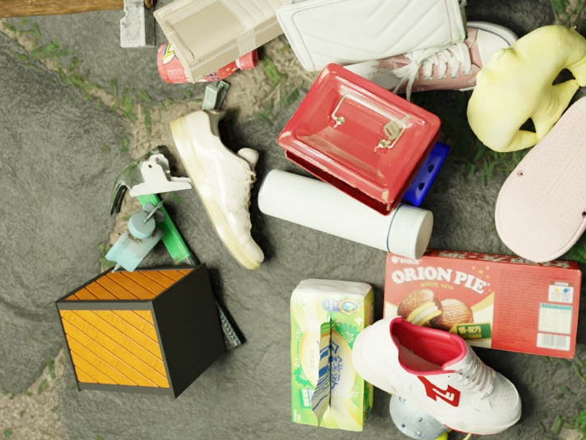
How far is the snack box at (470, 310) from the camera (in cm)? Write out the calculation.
Opposite edges: (384, 292), (579, 310)
Real span across the line of sight ≈ 25.3 cm
Apparent span = √((579 − 384)² + (310 − 292)²) = 196 px
Focal length ≈ 750 px
Depth = focal length × real span / apparent span = 750 × 25.3 / 196 = 96.8 cm
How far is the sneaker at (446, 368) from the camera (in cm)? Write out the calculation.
Opposite edges: (362, 330), (519, 419)
Real span across the line of sight ≈ 22.5 cm
Apparent span = √((519 − 362)² + (419 − 330)²) = 180 px
Depth = focal length × real span / apparent span = 750 × 22.5 / 180 = 93.8 cm
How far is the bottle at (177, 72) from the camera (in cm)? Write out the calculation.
Opposite edges: (156, 56), (256, 65)
Real span across the line of sight ≈ 14.2 cm
Apparent span = √((256 − 156)² + (65 − 56)²) = 100 px
Depth = focal length × real span / apparent span = 750 × 14.2 / 100 = 106.5 cm
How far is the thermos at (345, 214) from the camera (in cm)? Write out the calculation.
Opposite edges: (259, 189), (429, 238)
Real span across the line of sight ≈ 23.6 cm
Apparent span = √((429 − 259)² + (238 − 189)²) = 177 px
Depth = focal length × real span / apparent span = 750 × 23.6 / 177 = 100.0 cm
